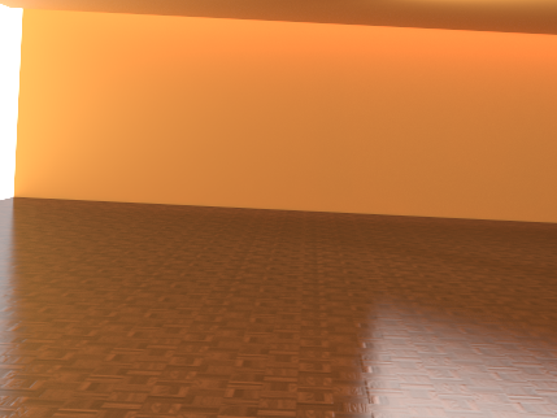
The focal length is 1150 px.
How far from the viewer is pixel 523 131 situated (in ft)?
34.9

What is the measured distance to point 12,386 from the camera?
3367 mm

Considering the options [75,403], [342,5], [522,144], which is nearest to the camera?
[75,403]

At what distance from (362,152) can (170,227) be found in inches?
111

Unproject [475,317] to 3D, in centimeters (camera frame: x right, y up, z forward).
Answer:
(85, -46, 496)

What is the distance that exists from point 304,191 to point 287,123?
2.13 ft

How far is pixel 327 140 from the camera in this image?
35.1 feet

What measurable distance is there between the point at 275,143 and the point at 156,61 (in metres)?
1.35

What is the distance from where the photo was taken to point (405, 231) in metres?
9.01

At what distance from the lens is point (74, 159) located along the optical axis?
10.8 metres

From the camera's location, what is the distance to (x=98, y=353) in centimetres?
387

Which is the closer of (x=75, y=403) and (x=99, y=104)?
(x=75, y=403)

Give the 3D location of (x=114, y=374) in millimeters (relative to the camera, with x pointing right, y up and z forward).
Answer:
(-496, -501, 3572)

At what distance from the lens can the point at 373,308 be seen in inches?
200

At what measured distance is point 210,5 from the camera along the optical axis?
9.16 metres

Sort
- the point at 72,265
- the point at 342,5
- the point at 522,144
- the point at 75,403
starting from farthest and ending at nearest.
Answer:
the point at 522,144 > the point at 342,5 > the point at 72,265 > the point at 75,403

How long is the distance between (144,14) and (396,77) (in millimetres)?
2415

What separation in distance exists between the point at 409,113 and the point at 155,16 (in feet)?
8.32

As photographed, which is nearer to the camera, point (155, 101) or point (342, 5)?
point (342, 5)

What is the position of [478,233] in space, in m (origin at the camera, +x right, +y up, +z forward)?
(1.60, -0.19, 9.20)

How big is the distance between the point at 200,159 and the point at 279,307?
5.85 m

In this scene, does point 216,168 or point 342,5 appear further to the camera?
point 216,168

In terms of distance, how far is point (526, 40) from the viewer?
34.7ft
